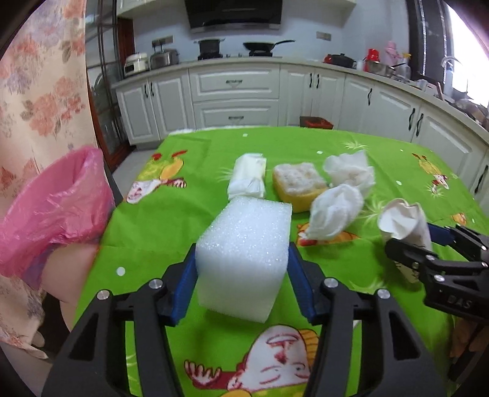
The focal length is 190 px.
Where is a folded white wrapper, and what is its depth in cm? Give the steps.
Location: (248, 177)
Edges: (231, 176), (263, 177)
Span in pixels = sqrt((263 - 231)^2 + (177 - 176)^2) = 32 px
Real span: about 3.9 cm
Depth = focal length * real span / span in pixels = 190 * 3.9 / 32 = 23.2 cm
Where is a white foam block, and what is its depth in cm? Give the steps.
Location: (244, 256)
Edges: (195, 248), (287, 266)
Span in pixels = sqrt((287 - 195)^2 + (266 - 248)^2) = 94 px
Real span: about 5.0 cm
Depth = focal length * real span / span in pixels = 190 * 5.0 / 94 = 10.1 cm
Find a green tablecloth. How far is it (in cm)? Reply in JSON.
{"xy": [183, 231], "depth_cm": 19.1}
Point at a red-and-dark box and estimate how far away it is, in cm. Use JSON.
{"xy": [316, 122], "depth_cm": 139.0}
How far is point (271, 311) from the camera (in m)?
0.128
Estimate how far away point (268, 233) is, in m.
0.116
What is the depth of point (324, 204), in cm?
15.4
